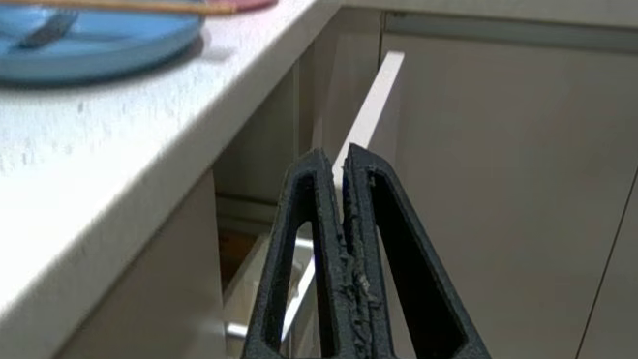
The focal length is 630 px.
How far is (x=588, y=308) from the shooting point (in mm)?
883

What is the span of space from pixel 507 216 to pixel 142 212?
2.062ft

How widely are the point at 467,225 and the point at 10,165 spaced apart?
66.2 centimetres

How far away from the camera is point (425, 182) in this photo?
84.0 cm

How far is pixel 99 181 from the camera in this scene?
0.291 metres

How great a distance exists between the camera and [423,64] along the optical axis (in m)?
0.761

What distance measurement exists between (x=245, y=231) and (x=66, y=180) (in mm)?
541

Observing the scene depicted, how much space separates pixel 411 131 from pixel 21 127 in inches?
21.45

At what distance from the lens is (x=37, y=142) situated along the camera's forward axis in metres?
0.326

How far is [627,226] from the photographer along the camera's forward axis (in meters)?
0.809

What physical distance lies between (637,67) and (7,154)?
0.653 meters

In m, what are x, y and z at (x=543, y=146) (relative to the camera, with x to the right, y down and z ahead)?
(0.269, -0.039, 0.781)

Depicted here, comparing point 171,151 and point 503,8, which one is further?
point 503,8

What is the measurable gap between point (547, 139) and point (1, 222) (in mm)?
663

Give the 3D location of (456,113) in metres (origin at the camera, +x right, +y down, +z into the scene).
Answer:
(0.165, -0.079, 0.783)

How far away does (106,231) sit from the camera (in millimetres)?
273

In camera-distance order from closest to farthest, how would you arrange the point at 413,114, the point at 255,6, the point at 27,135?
the point at 27,135
the point at 255,6
the point at 413,114

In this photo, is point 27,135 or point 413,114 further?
point 413,114

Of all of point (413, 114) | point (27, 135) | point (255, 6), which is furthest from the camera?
point (413, 114)

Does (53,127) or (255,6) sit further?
(255,6)

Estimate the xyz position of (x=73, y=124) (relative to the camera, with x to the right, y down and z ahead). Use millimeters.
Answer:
(-140, -31, 347)

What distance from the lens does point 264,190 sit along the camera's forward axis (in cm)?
82.3

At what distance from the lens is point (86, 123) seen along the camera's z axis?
350 mm
